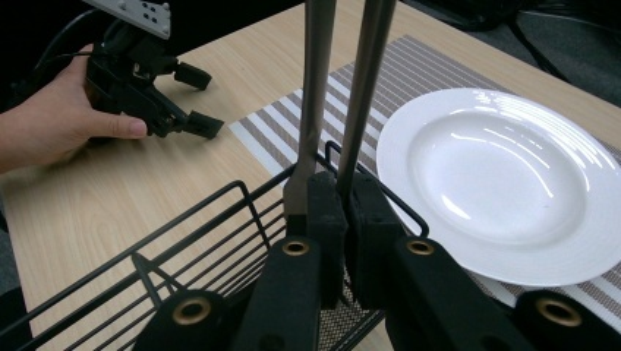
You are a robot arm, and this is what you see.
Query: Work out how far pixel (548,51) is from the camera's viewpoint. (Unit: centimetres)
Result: 143.1
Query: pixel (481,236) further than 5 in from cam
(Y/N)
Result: Y
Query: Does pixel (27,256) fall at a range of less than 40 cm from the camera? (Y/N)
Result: Y
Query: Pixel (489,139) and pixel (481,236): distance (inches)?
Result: 4.6
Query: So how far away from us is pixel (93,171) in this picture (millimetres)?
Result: 338
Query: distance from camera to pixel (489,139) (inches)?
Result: 13.0
